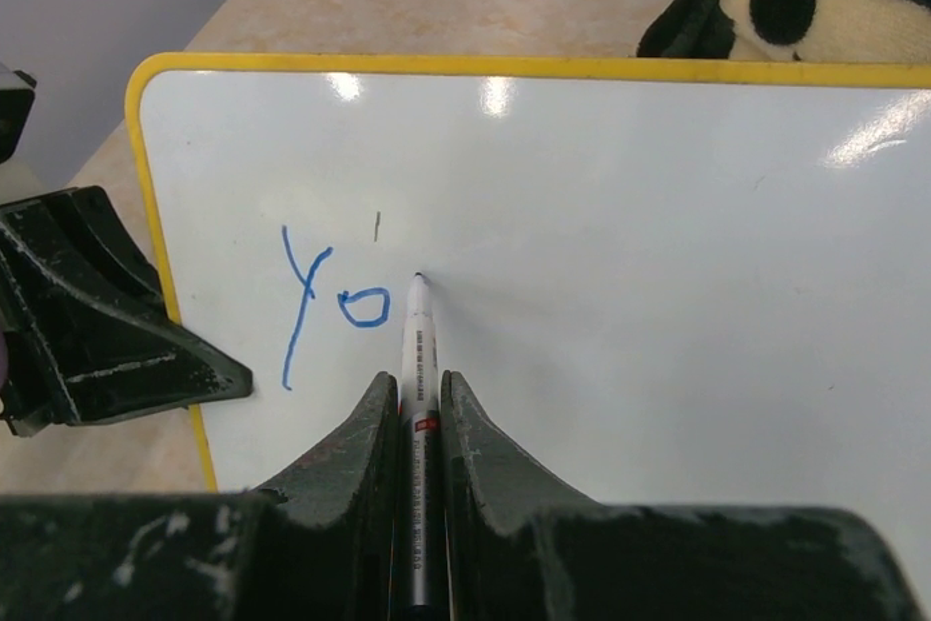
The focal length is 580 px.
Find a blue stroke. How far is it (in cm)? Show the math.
Location: (346, 299)
Edge pixels: (339, 307), (389, 307)
Size in pixels = 389 - 339 = 50 px
Actual size: about 2.0 cm
Distance from the camera = focal length * actual size / size in pixels = 580 * 2.0 / 50 = 23.2 cm
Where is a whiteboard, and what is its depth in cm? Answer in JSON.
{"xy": [708, 253], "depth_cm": 17.6}
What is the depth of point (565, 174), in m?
0.180
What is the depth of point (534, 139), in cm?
17.8
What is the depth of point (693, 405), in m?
0.195
